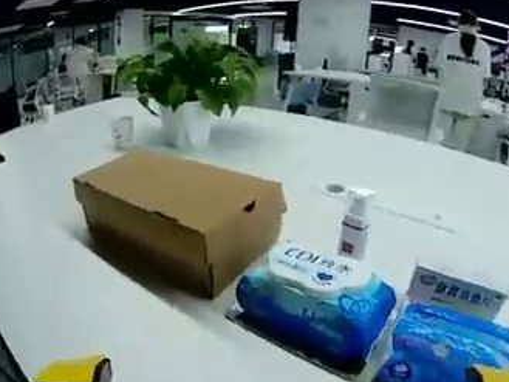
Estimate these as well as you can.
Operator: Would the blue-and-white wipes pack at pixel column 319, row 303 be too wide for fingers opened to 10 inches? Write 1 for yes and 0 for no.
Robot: 0
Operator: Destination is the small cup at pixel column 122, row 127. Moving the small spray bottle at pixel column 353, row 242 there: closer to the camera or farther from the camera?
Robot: Farther.
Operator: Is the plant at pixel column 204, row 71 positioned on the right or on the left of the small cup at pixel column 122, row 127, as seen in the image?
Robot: Right.
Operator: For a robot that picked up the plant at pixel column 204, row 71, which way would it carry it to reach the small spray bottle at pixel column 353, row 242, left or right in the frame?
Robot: Right.
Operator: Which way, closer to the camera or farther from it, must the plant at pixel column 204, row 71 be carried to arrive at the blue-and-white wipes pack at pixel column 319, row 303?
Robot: Closer.
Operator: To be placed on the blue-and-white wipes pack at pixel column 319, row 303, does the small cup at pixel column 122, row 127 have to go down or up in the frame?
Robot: Down.
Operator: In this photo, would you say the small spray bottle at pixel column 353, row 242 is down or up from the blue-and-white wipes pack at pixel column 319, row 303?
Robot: Up.
